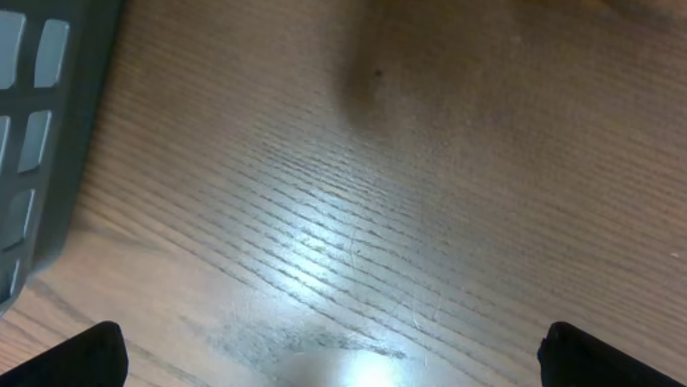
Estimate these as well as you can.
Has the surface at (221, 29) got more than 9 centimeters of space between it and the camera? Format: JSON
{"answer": true}
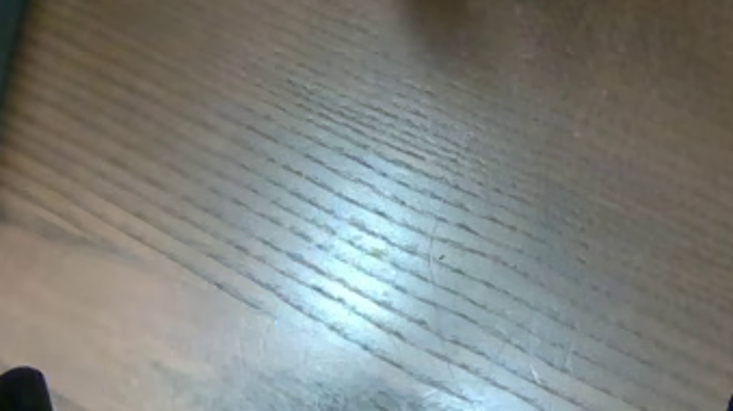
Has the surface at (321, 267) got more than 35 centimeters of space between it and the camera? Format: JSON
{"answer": false}
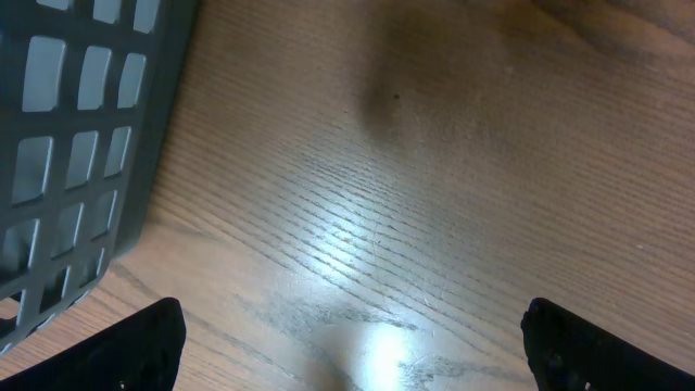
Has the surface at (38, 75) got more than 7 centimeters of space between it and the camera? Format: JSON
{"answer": true}
